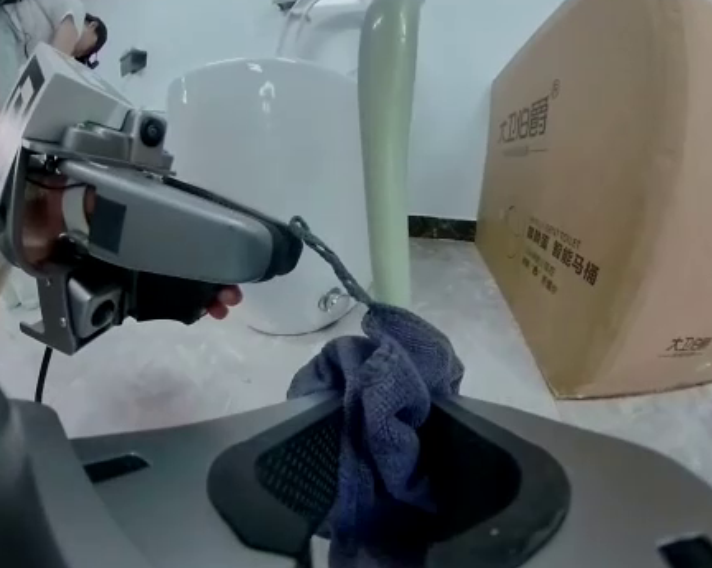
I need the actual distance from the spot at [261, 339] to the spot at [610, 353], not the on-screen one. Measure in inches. 22 inches
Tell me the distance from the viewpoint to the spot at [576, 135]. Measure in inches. 10 inches
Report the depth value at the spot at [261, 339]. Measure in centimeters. 46 centimeters
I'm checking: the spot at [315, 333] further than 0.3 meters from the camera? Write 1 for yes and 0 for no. 1
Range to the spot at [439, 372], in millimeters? 104 millimeters
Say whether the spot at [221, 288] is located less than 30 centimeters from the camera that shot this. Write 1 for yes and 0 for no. 1
